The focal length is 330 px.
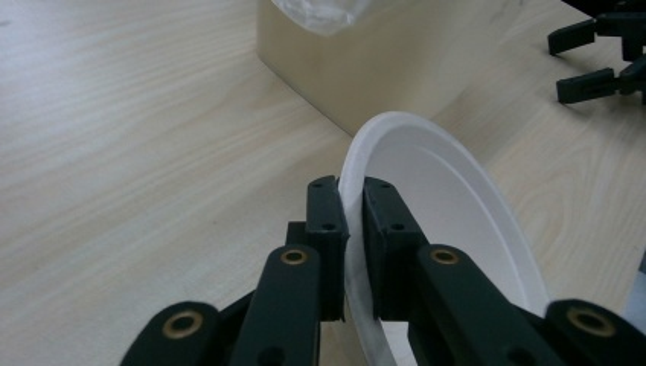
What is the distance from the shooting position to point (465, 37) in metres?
0.174

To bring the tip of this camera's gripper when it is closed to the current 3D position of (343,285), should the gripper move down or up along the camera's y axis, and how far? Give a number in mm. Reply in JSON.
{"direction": "down", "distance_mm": 18}

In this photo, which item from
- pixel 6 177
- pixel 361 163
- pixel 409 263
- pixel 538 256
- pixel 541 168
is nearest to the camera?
pixel 409 263

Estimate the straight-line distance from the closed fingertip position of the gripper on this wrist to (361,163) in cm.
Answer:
1.6

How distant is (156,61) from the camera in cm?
23.1

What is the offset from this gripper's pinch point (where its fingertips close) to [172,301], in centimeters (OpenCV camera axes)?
(-7.6, 4.5, 3.3)

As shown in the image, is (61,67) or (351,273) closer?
(351,273)

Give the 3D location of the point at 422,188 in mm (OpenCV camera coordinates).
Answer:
(58, 3, 193)

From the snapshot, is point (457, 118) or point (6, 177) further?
point (457, 118)

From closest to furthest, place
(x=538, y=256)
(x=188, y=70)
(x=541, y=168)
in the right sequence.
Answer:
(x=538, y=256)
(x=188, y=70)
(x=541, y=168)

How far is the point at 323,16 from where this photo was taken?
0.521 ft

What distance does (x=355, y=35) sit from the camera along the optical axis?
0.588 ft

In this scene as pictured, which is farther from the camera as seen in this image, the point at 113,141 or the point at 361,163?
the point at 113,141

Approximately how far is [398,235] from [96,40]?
0.261 metres

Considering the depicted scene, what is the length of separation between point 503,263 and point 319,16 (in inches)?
6.67

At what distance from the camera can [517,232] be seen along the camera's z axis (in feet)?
0.620

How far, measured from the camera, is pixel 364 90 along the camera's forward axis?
0.650 feet

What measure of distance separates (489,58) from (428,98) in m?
0.180

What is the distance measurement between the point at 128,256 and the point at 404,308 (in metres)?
0.132

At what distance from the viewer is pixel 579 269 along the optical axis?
0.205 m

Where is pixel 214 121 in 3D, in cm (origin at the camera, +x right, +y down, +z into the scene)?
(-7.0, -4.0, 21.1)

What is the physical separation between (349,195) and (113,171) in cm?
14.3

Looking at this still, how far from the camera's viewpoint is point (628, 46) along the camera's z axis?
33.2 centimetres

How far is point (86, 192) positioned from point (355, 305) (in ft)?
0.508

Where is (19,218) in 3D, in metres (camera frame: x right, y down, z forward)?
(-0.141, 0.016, 0.152)

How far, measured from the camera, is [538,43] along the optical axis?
383 millimetres

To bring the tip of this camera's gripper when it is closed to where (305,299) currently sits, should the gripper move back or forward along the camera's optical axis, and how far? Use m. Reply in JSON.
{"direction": "back", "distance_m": 0.055}
